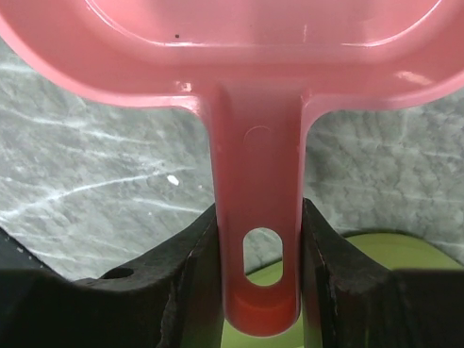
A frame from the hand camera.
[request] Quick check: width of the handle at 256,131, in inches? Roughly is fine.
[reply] ~1 inch
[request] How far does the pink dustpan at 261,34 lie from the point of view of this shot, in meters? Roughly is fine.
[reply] ~0.12 meters
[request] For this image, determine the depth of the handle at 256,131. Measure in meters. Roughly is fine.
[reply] ~0.11 meters
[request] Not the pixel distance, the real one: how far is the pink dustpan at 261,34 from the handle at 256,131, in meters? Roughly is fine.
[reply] ~0.04 meters
